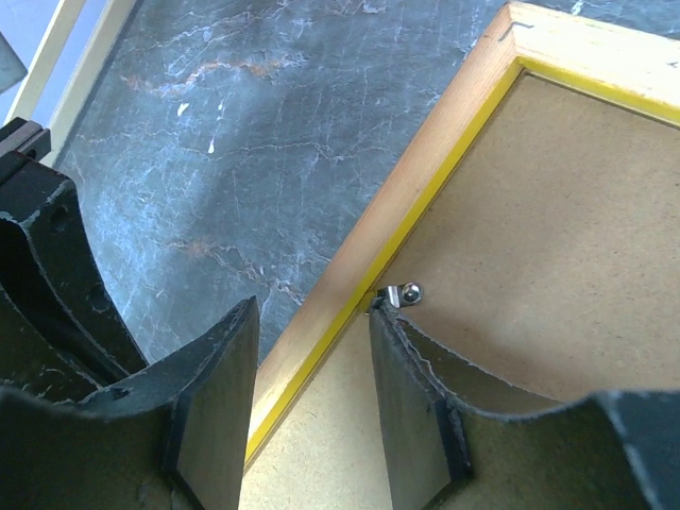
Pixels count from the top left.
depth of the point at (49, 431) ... 1.4 inches
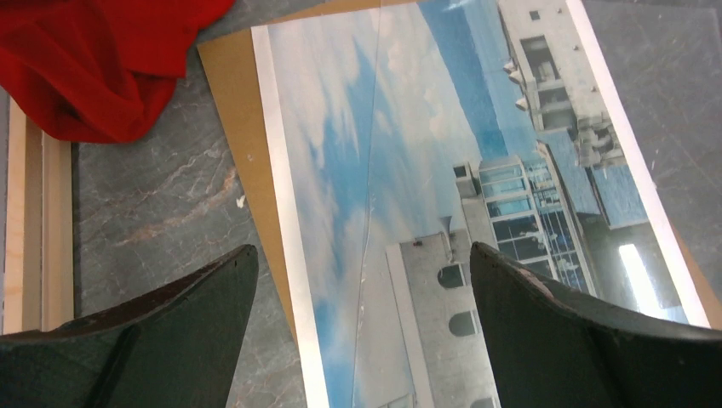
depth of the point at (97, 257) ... 11.0 inches
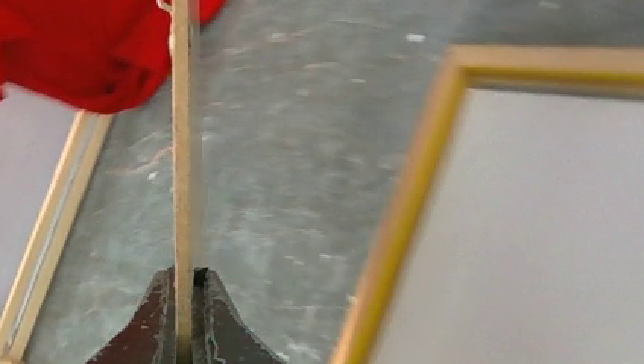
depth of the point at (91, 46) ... 27.5 inches
